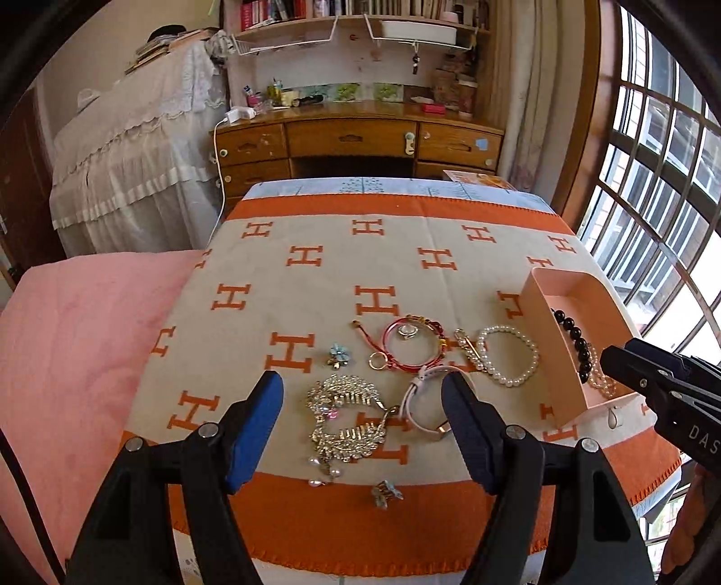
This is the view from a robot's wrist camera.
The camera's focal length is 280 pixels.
- camera range to the surface at (227, 174) (millimetres): 999
- the surface at (405, 82) depth (from camera) (millimetres): 1076
- viewer distance to the surface at (555, 450) (millimetres): 63
- spatial distance the surface at (405, 82) to the surface at (200, 385) (millimetres): 1554
- depth to the surface at (200, 385) (millimetres): 233
- depth of the surface at (276, 156) (millimetres): 955
- measured depth of the surface at (431, 406) (millimetres): 221
